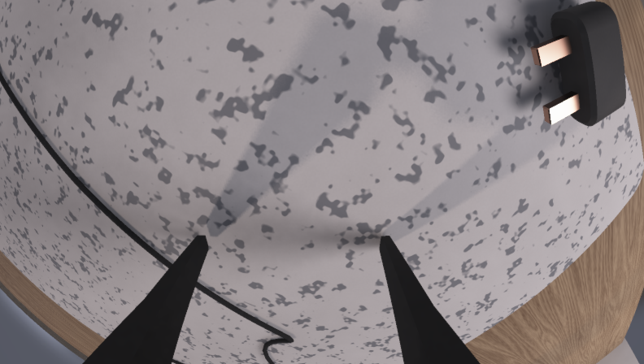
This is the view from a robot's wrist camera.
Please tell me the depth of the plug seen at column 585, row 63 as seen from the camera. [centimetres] 5.8 centimetres.
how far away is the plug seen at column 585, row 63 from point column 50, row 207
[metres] 0.264 metres.
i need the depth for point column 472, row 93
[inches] 3.3 inches.
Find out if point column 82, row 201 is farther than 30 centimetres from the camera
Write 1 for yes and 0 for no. 0
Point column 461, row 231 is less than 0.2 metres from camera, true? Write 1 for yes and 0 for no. 1
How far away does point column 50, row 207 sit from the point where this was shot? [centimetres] 11.1 centimetres.
